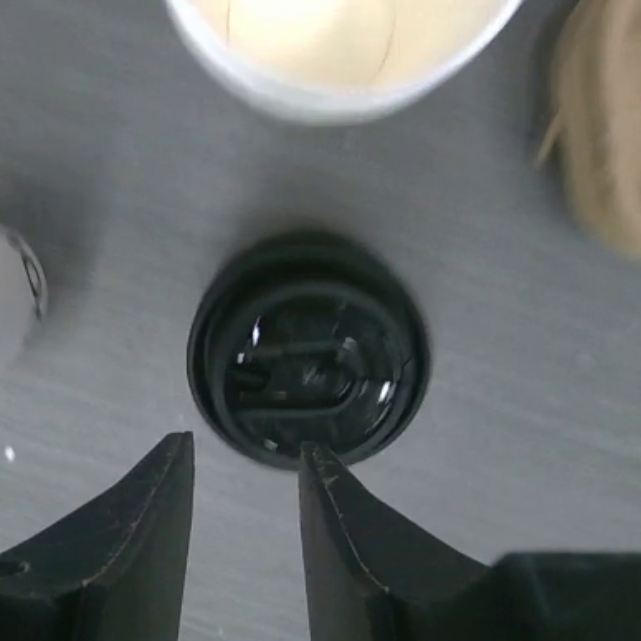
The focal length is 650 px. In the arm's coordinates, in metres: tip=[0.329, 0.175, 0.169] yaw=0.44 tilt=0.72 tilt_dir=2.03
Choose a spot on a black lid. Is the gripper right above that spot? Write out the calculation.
Black lid: at (309, 347)
Spot straight below the gripper: (251, 397)
Error right in the image ≈ 0.020 m
Error up in the image ≈ 0.017 m
Image right, in the arm's axes = (cos(yaw), sin(yaw)) = (cos(0.44), sin(0.44)) = (0.905, 0.426)
Image up, in the arm's axes = (-sin(yaw), cos(yaw)) = (-0.426, 0.905)
Move = error right * image right + error up * image up = 0.020 * (0.905, 0.426) + 0.017 * (-0.426, 0.905) = (0.011, 0.024) m
Goal = tip + move = (0.329, 0.175) + (0.011, 0.024) = (0.340, 0.199) m
Length of the move = sqrt(0.011^2 + 0.024^2) = 0.026 m
Lined up (within 0.02 m)? 0.026 >= 0.02, so no
